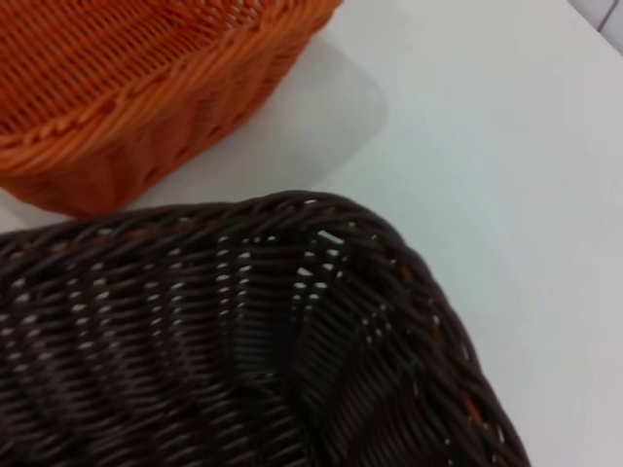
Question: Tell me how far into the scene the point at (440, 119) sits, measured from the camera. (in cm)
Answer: Depth: 35.5 cm.

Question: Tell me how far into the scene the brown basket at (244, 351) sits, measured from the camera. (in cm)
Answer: Depth: 24.4 cm.

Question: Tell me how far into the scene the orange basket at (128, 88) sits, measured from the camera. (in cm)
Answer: Depth: 21.2 cm.

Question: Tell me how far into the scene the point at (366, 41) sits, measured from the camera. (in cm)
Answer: Depth: 38.3 cm.

